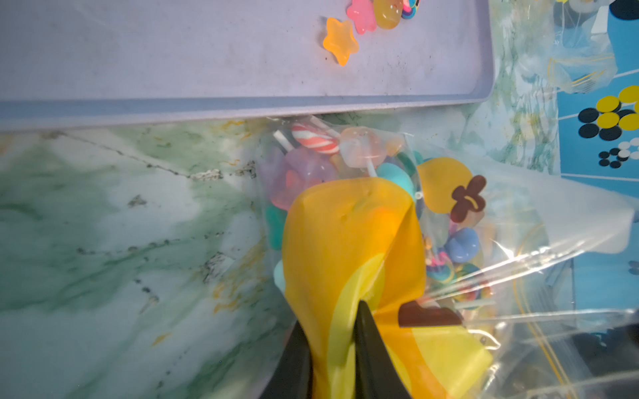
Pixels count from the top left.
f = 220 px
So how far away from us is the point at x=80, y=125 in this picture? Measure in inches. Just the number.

2.7

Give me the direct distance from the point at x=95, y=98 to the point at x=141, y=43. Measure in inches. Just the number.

0.9

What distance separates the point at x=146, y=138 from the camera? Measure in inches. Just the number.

3.2

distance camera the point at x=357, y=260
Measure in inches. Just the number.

3.0

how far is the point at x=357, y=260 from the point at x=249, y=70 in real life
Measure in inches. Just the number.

3.5

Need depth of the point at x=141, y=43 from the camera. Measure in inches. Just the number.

3.1

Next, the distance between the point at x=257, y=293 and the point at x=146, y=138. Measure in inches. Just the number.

3.0

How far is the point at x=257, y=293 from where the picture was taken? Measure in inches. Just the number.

4.1

